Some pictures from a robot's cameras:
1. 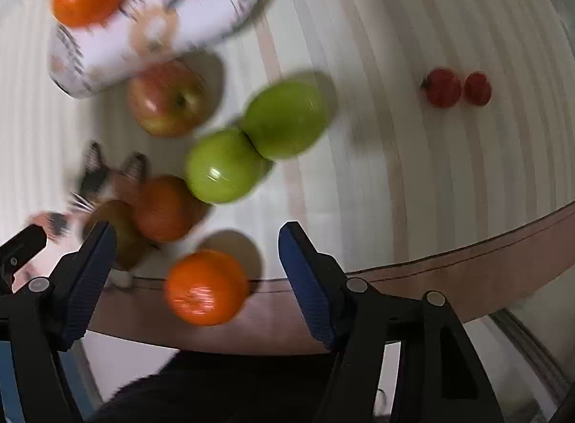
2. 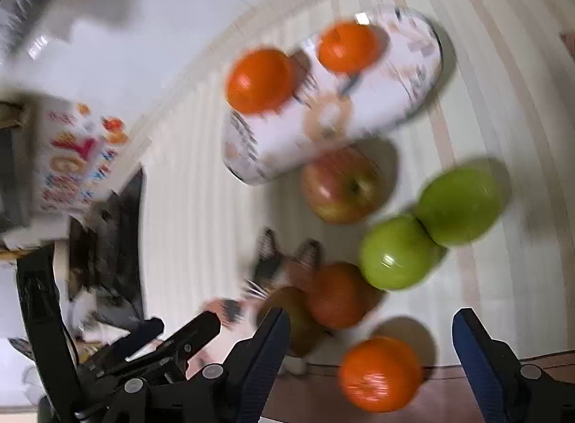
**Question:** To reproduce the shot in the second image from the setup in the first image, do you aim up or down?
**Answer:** up

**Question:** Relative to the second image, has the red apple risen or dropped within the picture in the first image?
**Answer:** risen

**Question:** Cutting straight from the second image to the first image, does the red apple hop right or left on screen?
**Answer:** left

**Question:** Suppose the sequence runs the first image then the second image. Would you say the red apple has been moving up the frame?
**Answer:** no

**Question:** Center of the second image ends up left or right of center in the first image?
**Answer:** left

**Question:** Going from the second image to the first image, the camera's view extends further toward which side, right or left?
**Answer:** right

